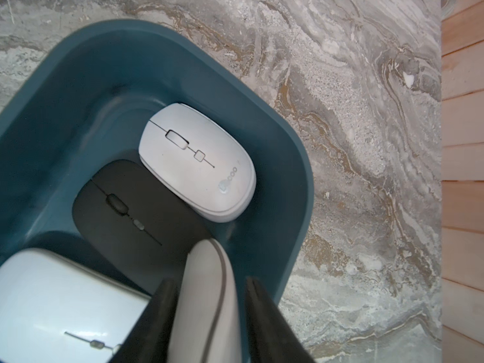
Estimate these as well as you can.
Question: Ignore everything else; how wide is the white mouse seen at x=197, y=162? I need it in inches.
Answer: ~2 inches

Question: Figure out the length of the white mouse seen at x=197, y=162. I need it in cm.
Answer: ~10 centimetres

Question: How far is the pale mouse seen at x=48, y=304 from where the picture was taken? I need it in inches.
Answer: ~5 inches

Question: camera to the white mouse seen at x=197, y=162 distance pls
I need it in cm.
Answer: ~16 centimetres

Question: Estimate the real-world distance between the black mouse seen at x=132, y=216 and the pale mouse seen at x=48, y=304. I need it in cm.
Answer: ~6 centimetres

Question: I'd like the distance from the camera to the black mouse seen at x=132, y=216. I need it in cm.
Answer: ~15 centimetres

